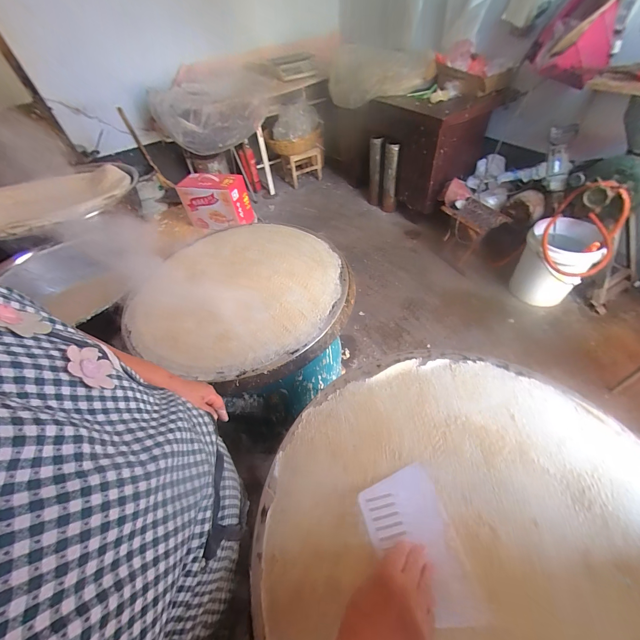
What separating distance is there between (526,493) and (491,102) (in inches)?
74.69

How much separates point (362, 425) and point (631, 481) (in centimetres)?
39.7

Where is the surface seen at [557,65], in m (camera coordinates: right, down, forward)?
(1.021, -1.095, 1.259)

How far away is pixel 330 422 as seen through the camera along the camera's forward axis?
1.763 feet

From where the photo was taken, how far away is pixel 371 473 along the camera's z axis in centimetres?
47.1

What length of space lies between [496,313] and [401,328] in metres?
0.531

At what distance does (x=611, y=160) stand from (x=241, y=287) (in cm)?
159.9

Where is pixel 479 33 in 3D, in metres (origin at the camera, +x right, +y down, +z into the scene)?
(0.899, -1.614, 1.648)

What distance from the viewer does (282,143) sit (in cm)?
247.0

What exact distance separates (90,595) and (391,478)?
1.279 feet

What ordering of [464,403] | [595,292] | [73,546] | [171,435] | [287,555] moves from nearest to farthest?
[73,546]
[171,435]
[287,555]
[464,403]
[595,292]

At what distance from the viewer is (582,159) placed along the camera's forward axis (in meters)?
1.374

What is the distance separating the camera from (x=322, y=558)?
411 mm

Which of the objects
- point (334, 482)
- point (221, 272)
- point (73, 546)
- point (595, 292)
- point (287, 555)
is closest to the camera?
point (73, 546)

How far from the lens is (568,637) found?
1.101 ft

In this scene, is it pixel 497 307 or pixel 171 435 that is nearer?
pixel 171 435

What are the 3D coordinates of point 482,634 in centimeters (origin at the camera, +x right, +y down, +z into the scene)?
(19.4, 37.4, 34.8)

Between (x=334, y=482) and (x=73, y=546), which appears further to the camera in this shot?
(x=334, y=482)

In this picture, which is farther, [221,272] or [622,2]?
[622,2]

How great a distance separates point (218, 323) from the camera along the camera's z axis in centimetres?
73.9

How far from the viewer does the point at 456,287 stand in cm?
180.0

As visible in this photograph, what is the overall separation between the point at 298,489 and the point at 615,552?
0.429 m

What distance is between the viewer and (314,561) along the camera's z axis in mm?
409
